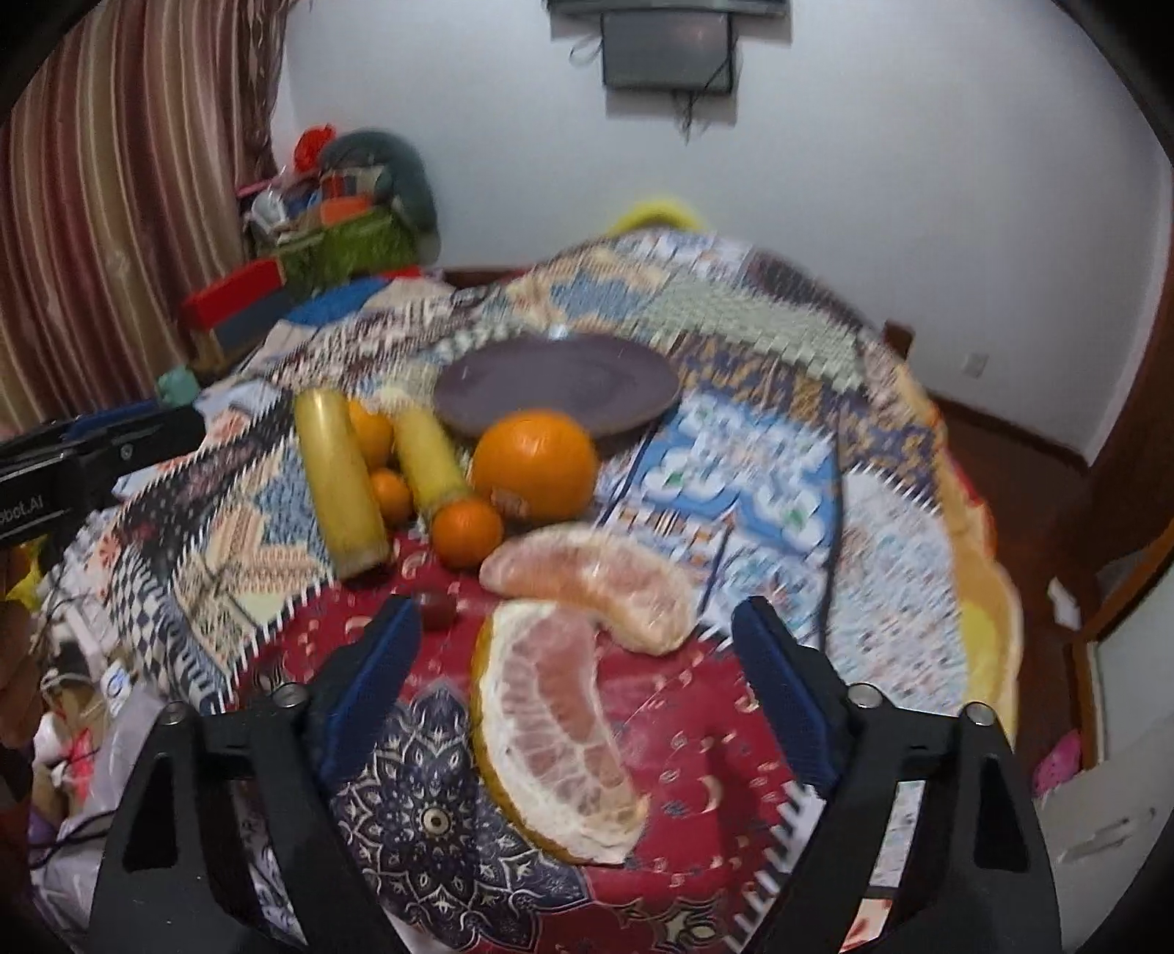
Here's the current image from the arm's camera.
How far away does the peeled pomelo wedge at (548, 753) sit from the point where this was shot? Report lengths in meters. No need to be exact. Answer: 0.14
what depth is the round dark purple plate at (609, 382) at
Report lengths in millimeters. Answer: 362
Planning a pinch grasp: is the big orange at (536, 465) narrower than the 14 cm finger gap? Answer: Yep.
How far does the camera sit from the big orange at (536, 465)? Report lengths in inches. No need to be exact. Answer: 9
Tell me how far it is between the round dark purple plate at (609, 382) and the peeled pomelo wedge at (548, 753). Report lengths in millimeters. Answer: 287
